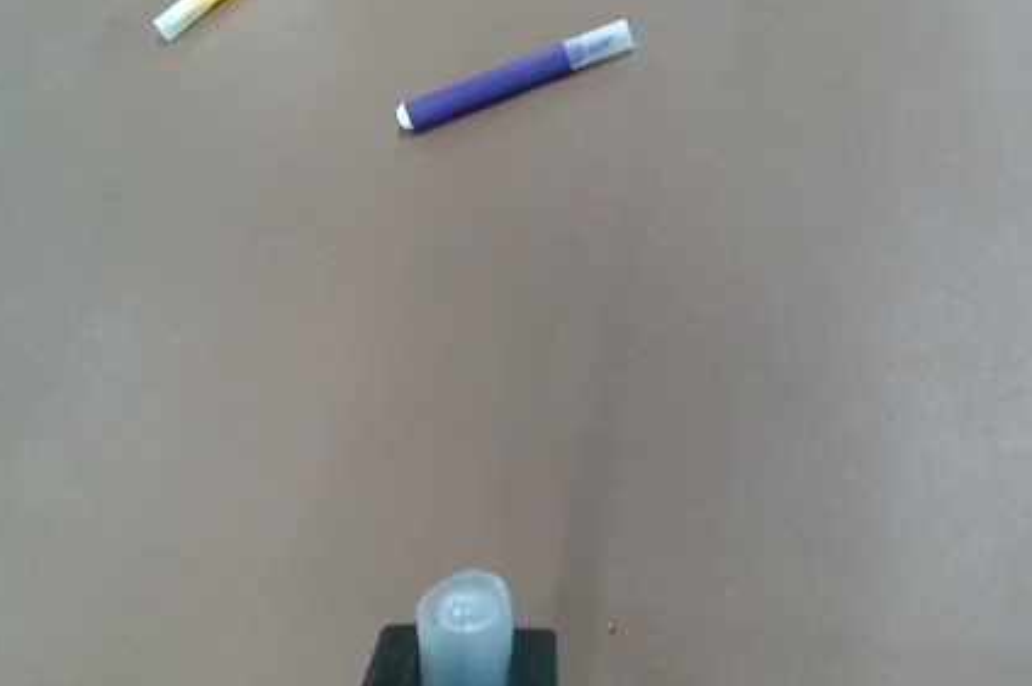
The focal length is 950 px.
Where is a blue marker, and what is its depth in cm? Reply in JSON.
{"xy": [609, 40], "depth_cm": 49.6}
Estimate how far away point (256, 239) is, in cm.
50.2
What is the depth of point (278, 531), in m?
0.406
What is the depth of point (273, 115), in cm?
55.3
